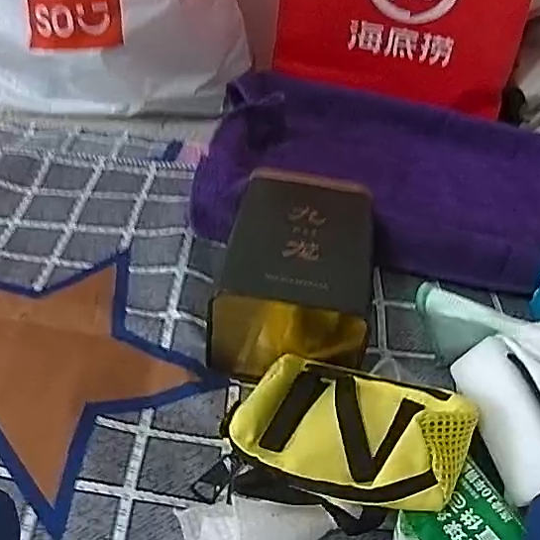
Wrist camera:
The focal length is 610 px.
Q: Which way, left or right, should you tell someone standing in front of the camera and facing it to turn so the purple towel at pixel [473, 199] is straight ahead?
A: left
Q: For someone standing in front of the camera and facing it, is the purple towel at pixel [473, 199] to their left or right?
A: left
